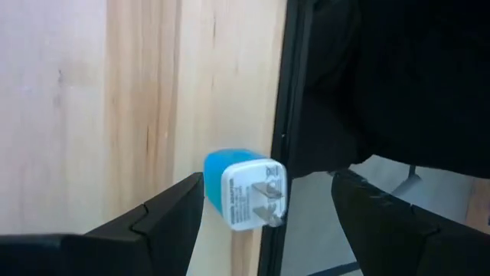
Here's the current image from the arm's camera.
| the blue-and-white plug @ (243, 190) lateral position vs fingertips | 1.2 cm to the left |
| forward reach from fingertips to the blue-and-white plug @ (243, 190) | 1.1 cm |
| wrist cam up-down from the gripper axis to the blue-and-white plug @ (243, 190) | 1.0 cm down |
